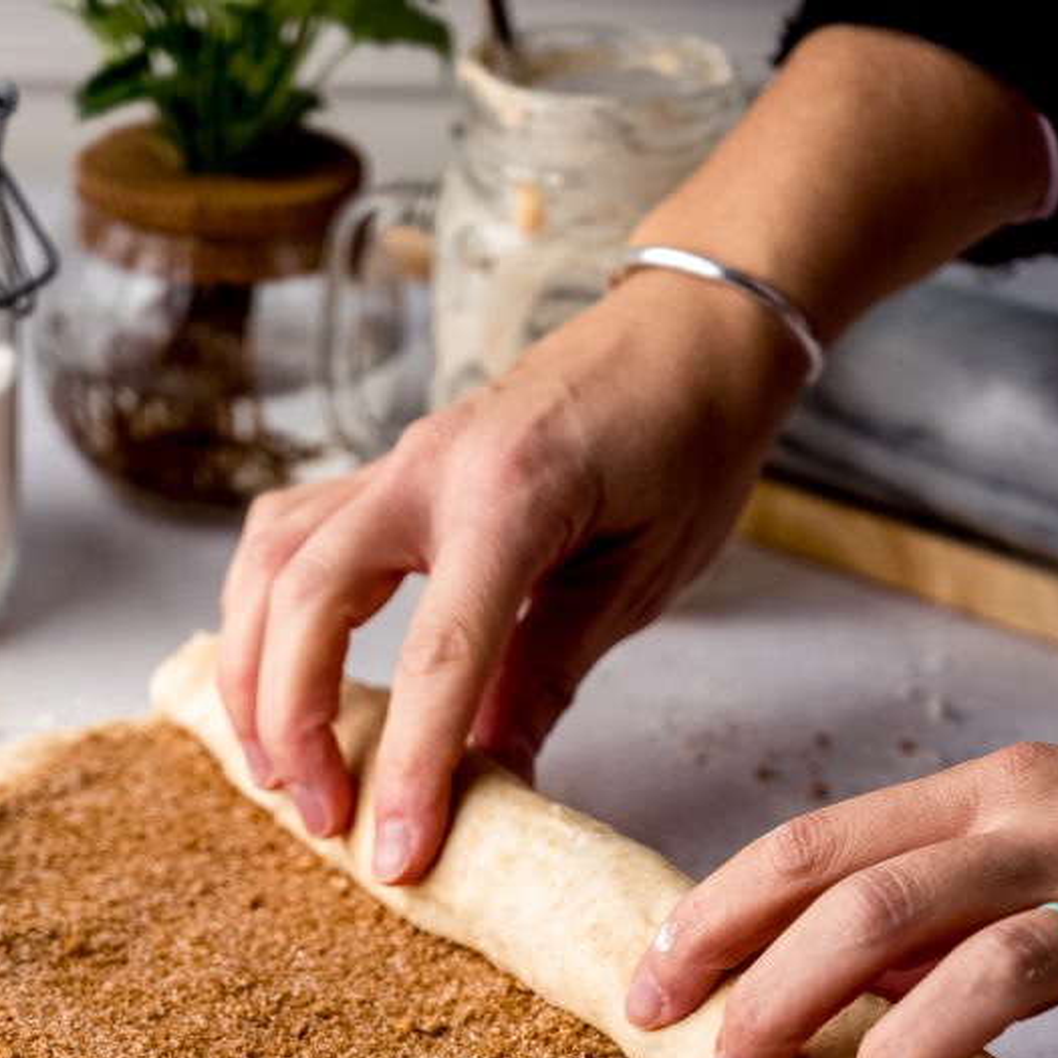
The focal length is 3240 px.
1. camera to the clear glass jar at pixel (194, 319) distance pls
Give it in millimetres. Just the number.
955
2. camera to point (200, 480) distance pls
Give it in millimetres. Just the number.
981
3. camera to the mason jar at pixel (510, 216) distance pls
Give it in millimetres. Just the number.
915
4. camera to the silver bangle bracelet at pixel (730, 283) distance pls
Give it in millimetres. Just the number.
842
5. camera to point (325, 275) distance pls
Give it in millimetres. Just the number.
960
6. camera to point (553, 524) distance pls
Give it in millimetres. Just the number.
795
